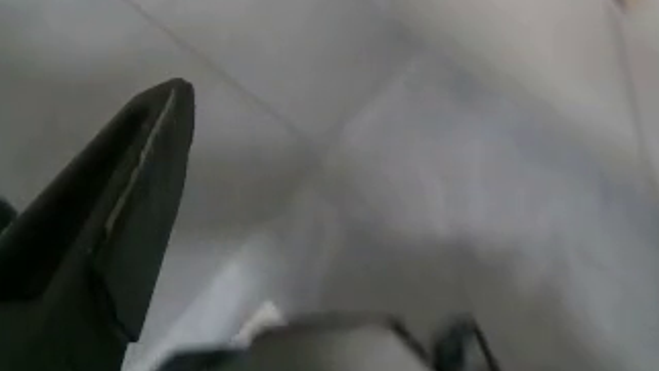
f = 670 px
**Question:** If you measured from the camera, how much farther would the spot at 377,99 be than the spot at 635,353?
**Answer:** 11.3 inches

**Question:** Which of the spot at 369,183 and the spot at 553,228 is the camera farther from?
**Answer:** The spot at 369,183

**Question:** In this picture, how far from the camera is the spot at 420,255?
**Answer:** 37.2 inches

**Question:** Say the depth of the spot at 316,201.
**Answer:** 42.4 inches

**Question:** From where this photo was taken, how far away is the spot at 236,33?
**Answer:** 33.0 inches

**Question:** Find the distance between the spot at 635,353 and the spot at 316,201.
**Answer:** 20.5 inches

